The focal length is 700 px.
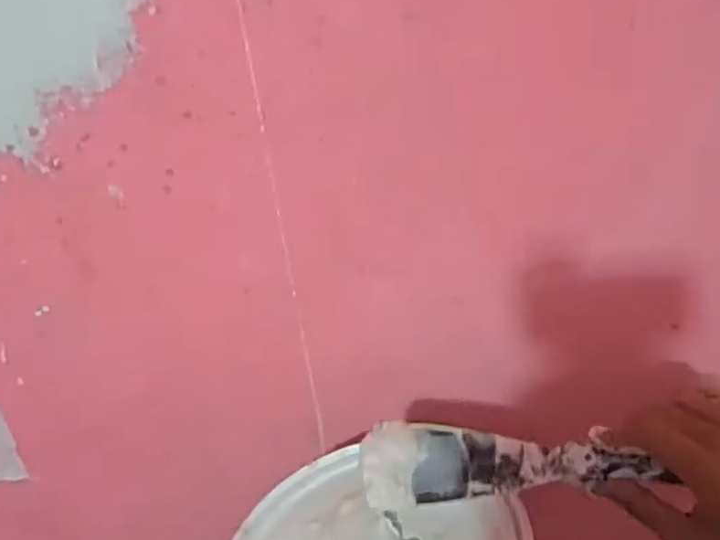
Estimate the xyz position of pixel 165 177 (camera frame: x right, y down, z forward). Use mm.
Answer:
(-125, -60, 465)

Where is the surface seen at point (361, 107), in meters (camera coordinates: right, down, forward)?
(0.001, -0.104, 0.443)

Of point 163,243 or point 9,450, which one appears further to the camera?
point 9,450

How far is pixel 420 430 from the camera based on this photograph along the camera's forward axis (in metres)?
0.411

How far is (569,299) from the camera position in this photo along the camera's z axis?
509 millimetres

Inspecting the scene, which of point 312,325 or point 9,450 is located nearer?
point 312,325

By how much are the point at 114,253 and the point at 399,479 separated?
0.835ft

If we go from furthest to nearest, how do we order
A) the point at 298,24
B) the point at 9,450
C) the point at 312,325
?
the point at 9,450 > the point at 312,325 > the point at 298,24

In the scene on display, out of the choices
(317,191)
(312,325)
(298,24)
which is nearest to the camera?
(298,24)

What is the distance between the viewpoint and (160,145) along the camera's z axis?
45.5 centimetres

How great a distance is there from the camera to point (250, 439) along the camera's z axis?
59.8 centimetres

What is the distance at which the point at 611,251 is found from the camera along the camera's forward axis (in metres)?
0.494

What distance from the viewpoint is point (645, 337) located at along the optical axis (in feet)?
1.721

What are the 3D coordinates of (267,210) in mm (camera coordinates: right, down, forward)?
(-62, -40, 477)

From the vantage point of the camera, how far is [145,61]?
0.428 m

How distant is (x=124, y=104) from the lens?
443mm

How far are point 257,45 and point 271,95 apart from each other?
32 millimetres

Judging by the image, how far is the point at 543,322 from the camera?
0.514 m

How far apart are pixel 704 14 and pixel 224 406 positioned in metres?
0.454

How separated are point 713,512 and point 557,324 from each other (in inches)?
7.04

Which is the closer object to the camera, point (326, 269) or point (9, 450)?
point (326, 269)

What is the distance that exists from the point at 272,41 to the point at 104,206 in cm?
16.1

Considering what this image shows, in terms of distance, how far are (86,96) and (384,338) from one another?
256mm
